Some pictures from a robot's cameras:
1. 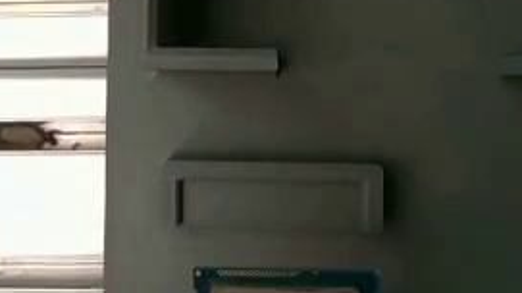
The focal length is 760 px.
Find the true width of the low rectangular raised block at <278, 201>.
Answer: 0.019 meters
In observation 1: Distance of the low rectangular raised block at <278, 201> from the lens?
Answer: 0.202 meters
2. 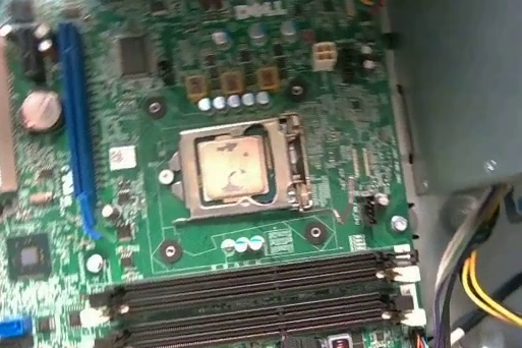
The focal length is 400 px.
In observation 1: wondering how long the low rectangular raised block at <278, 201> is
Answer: 0.056 meters
